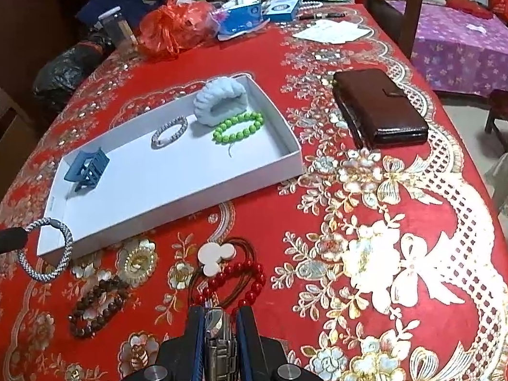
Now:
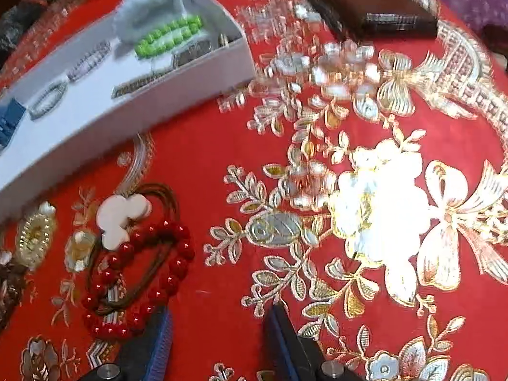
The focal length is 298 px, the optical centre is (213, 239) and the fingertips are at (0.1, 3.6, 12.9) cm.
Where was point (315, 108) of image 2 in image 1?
[339, 199]
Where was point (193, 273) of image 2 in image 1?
[264, 292]
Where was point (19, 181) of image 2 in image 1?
[124, 224]
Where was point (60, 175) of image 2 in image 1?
[160, 223]
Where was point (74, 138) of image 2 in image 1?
[176, 202]
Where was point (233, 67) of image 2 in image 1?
[289, 167]
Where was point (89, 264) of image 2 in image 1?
[190, 285]
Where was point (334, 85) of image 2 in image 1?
[352, 182]
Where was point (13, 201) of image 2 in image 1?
[115, 236]
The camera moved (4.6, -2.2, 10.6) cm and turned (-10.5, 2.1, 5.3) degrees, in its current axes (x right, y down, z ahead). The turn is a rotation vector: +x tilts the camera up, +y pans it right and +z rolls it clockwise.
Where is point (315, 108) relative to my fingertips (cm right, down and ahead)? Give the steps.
Match in image 1: (339, 199)
Lens distortion: too large to triangulate
Estimated depth ≈ 15.9 cm
Right of the camera ≈ 6.2 cm
Down from the camera ≈ -7.9 cm
Offset = (right, down, depth) - fingertips = (6.2, -7.9, 15.9) - (0.1, 3.6, 12.9) = (6.1, -11.5, 3.0) cm
Between the fingers? no
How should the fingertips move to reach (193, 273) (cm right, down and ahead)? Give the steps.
Match in image 1: (264, 292)
Lens distortion: small
Without the rotation = (264, 292) rotated by (10.5, -2.1, -5.3) degrees = (254, 232)
Parallax in x = 254 - 193 = 61 px
Pixels from centre = 254 - 213 = 41 px
Depth = (focal length · move right - pixels from centre · move ahead) / parallax = (298 · 4.6 - 41 · 10.6) / 61 = (1370.8 - 434.6) / 61 = 936.2 / 61 = 15.3 cm
Right of the camera = (x - centre x) · depth / focal length = (193 - 213) · 15.3 / 298 = -1.0 cm
Down from the camera = (y - centre y) · depth / focal length = (273 - 239) · 15.3 / 298 = 1.7 cm
Offset = (right, down, depth) - fingertips = (-1.0, 1.7, 15.3) - (0.1, 3.6, 12.9) = (-1.1, -1.9, 2.4) cm
Between the fingers? no
